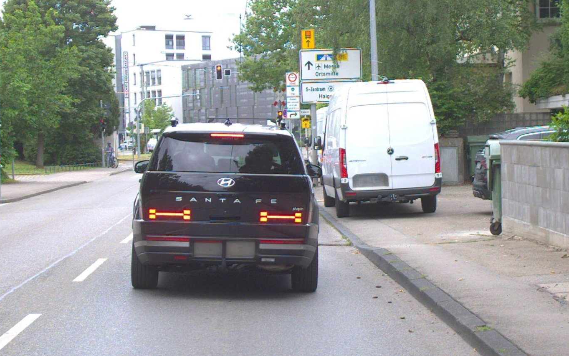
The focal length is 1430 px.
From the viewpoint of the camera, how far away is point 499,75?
52.7 meters

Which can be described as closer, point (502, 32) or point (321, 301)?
point (321, 301)

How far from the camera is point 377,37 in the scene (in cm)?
4291

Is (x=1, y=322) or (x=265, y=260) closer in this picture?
(x=1, y=322)

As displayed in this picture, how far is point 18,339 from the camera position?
10.8 meters

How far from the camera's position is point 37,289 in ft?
47.2

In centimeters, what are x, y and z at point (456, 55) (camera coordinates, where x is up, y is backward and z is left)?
(364, -4298, -516)

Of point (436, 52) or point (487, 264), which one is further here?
point (436, 52)

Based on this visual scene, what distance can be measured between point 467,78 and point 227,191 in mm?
30787

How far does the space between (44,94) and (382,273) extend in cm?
4317

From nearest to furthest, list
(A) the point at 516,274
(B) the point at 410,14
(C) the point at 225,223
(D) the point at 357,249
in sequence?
(C) the point at 225,223
(A) the point at 516,274
(D) the point at 357,249
(B) the point at 410,14

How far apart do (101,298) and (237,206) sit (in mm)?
1611

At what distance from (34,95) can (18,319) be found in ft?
145

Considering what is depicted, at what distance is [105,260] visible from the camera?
58.7ft

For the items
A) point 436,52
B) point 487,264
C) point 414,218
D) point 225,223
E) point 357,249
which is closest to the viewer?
point 225,223

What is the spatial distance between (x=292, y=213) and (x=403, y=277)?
11.3 ft

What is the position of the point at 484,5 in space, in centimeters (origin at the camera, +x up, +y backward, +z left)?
(508, -4250, -594)

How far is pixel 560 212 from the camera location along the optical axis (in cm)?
1770

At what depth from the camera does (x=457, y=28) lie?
1636 inches

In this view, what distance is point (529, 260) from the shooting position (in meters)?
16.2

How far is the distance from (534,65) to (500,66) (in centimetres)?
391

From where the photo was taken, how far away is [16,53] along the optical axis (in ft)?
182

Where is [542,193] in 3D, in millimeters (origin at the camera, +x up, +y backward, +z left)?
(-199, -18813, -3378)
